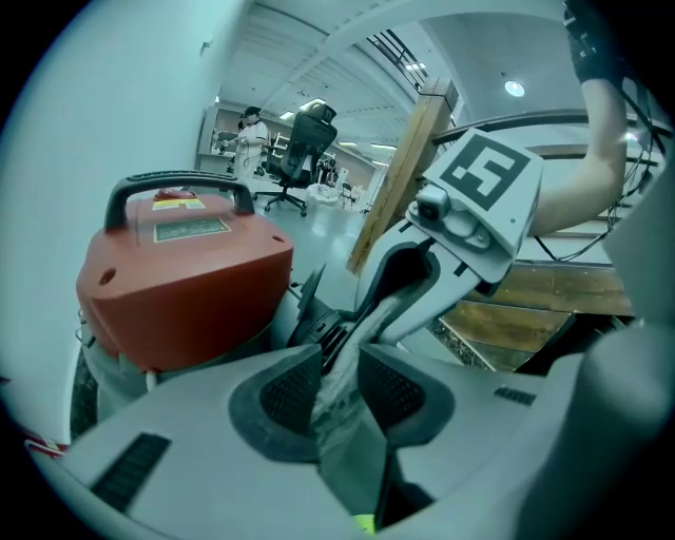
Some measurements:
Out of the spot at (277, 224) and the spot at (306, 262), which one is the farther away?
The spot at (277, 224) lies farther out.
From the camera's point of view, is the spot at (211, 297) more than 3.7 centimeters away? Write 1 for yes and 0 for no.
1
I'd like to know the distance between the spot at (369, 223) and the spot at (306, 262). Round it.
Approximately 45 centimeters.
Which sits in front relative to the camera, the spot at (329, 339) or the spot at (404, 201)?
I'd say the spot at (329, 339).
is the spot at (369, 223) closer than 120 centimeters to the camera
Write 1 for yes and 0 for no.
1
Could you work out the distance between the spot at (277, 224) and the spot at (452, 175)? Round it.
Close to 142 centimeters.
